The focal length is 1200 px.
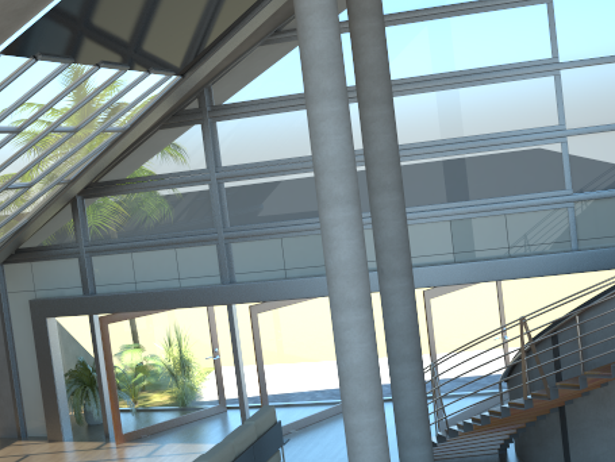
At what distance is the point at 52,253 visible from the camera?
18.7 meters

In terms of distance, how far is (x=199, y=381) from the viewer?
63.2 ft

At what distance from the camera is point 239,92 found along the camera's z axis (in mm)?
17281

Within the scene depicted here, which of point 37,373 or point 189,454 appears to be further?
point 37,373

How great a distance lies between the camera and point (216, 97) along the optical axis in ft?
57.1

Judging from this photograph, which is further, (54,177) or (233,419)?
(233,419)

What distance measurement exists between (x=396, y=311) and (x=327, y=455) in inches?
147

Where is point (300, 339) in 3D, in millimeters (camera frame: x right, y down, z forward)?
(-102, 1622, 17801)

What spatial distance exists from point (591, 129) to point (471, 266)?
2.43 metres

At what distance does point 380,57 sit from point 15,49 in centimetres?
378

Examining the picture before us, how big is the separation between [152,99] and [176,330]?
4414 mm

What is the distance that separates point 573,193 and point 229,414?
22.0 feet

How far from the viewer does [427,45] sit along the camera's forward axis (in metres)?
16.5

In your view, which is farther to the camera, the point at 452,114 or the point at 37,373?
the point at 37,373

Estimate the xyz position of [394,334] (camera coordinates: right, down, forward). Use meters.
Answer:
(0.93, 1.11, 12.86)

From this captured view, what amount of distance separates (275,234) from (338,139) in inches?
273

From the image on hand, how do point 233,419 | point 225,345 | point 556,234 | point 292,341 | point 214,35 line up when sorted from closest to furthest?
point 214,35
point 556,234
point 292,341
point 233,419
point 225,345

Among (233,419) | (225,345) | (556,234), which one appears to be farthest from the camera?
(225,345)

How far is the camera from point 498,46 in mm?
16332

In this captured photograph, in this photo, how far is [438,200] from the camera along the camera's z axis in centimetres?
1666

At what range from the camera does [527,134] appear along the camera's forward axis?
16.3 meters

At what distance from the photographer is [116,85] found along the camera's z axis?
14.5m

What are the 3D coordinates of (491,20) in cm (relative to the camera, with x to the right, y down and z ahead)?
(248, -283, 1632)
